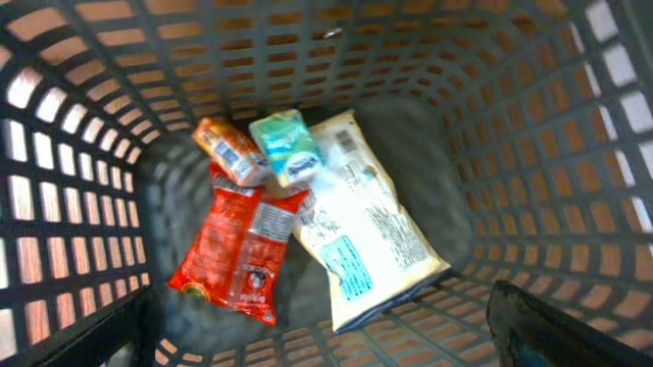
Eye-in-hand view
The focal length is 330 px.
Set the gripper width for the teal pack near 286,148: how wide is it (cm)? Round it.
roughly 5 cm
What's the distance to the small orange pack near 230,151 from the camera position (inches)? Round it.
roughly 12 in
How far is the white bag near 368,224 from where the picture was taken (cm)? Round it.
roughly 34 cm
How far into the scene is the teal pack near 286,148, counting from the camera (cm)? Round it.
roughly 32 cm
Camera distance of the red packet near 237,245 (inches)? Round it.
roughly 12 in
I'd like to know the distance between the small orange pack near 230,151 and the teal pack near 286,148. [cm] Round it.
roughly 5 cm
